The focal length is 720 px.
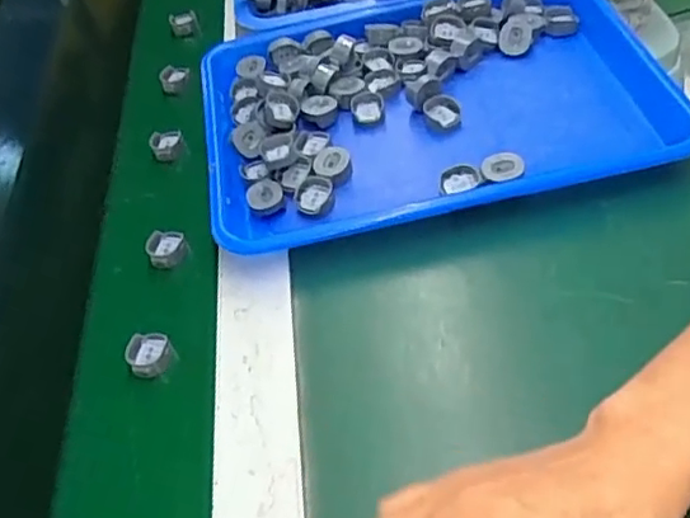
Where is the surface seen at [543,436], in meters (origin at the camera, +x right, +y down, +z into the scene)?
(0.112, 0.100, 0.410)

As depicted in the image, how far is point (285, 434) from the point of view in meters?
0.40

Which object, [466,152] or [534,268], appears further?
[466,152]

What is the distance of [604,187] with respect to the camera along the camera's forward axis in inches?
18.46

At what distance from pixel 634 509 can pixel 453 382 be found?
15.6 centimetres

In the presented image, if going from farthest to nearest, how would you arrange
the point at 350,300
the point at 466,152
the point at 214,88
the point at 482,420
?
the point at 214,88, the point at 466,152, the point at 350,300, the point at 482,420

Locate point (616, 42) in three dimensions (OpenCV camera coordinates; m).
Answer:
(0.218, -0.174, 0.579)

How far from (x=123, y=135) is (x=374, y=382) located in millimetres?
309

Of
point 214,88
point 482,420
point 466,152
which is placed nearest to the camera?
point 482,420

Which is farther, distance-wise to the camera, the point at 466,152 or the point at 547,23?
the point at 547,23

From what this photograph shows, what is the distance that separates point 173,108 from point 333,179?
214mm

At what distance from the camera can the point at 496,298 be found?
1.445 ft

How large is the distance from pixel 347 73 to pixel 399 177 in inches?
4.48

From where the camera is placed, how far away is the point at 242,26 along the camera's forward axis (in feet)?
2.07

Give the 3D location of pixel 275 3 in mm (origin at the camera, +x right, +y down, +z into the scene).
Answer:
(-62, -227, 637)

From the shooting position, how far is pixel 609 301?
0.43 m

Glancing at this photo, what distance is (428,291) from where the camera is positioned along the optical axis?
45.2 cm

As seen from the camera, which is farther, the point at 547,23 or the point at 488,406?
the point at 547,23

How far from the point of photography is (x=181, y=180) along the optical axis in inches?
23.12

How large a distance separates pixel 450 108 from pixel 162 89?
0.27m

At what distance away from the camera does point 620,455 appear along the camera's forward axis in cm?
29.5

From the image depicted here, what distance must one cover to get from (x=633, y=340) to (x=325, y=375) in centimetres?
17.9

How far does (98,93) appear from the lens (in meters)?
1.40
